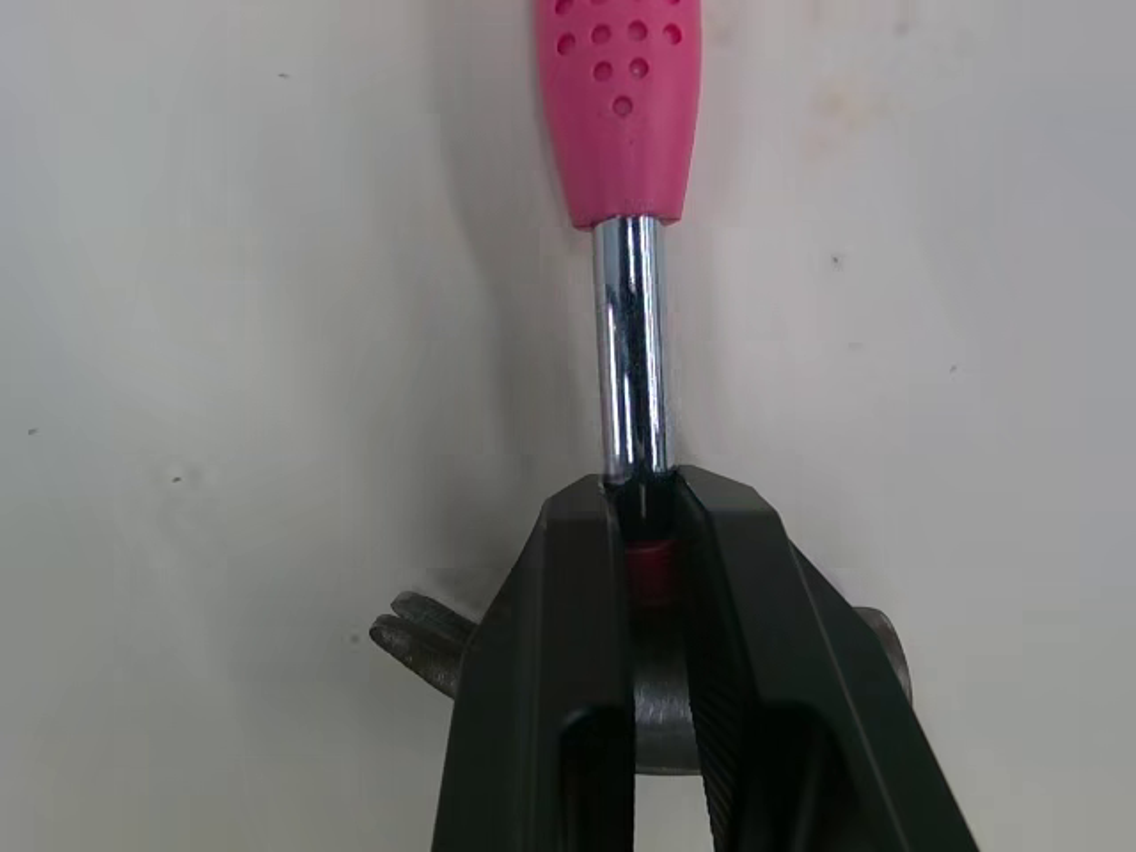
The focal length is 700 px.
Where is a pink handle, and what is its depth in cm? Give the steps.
Pixel: (622, 61)
Edge pixels: (547, 114), (694, 114)
Span in pixels = 694 - 547 = 147 px
Actual span ≈ 1.9 cm
Depth = focal length · actual span / span in pixels = 700 · 1.9 / 147 = 9.0 cm
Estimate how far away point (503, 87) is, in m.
0.104
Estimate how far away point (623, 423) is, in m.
0.092
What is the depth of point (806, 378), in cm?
10.6
